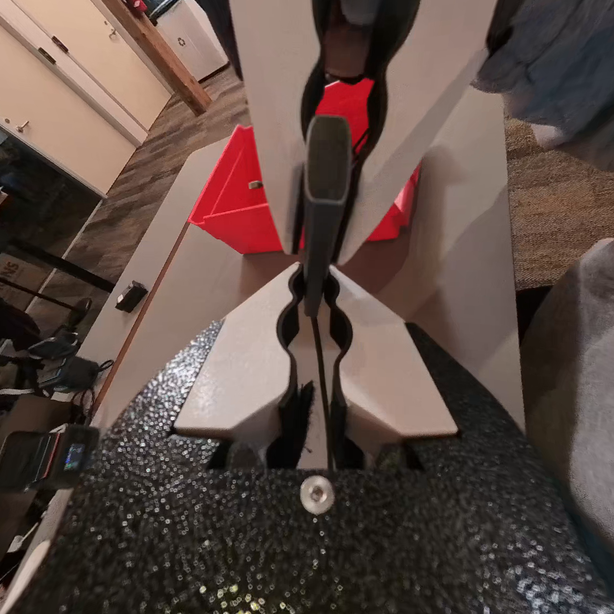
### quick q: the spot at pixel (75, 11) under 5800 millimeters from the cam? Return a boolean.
True

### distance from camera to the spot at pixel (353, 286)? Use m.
0.113 meters.

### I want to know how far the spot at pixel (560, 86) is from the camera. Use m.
0.180 meters.

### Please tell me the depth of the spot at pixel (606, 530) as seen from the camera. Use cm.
19.1 centimeters.

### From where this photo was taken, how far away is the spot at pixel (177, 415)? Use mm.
68 millimeters.

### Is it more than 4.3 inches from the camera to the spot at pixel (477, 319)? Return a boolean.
True

